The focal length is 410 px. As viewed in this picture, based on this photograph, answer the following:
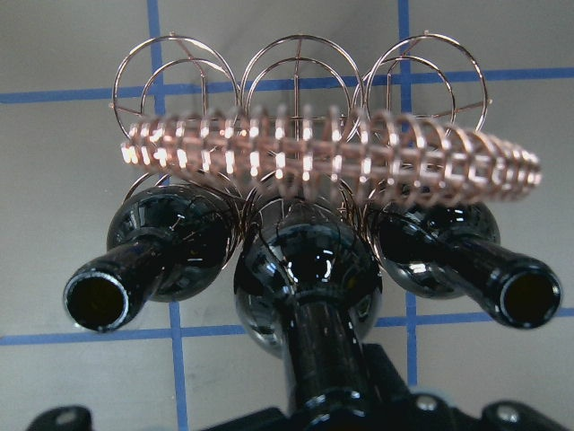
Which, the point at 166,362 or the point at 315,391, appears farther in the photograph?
the point at 166,362

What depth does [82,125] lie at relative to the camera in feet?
1.30

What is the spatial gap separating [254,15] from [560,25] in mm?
292

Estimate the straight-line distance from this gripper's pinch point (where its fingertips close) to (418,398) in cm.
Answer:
5.1

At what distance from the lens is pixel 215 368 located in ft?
1.38

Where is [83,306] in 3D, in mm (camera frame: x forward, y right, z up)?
(157, -79, -35)

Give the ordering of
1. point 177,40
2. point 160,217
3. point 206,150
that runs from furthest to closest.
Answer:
1. point 177,40
2. point 160,217
3. point 206,150

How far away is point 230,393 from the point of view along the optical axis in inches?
16.72

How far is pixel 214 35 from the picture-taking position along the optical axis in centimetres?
39.0

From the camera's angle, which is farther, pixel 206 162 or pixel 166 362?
pixel 166 362

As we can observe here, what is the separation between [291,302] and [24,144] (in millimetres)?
359

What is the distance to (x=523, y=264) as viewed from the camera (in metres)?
0.16

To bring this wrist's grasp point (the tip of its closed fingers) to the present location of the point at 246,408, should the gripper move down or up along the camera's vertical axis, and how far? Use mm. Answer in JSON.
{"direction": "down", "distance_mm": 141}

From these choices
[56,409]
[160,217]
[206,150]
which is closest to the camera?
[56,409]

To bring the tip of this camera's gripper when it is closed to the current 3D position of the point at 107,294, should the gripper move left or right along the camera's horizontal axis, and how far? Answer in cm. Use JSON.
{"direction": "left", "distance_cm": 8.0}

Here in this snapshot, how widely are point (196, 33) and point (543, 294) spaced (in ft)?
1.18

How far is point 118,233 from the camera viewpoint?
0.24 m

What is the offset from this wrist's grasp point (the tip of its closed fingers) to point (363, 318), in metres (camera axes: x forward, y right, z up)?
(0.032, 0.022, 0.011)

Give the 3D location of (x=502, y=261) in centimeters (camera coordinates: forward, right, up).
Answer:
(16.5, 8.4, -1.9)

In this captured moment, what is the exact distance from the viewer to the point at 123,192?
40.3 centimetres

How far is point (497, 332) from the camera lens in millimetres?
422

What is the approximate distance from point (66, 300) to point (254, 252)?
80 millimetres

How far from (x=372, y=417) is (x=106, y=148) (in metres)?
0.37

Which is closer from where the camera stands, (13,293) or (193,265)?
(193,265)

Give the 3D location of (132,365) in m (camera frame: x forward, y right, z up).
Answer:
(0.421, -0.163, -0.155)

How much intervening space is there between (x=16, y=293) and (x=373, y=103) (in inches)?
15.68

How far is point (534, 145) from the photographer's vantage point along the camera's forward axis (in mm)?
403
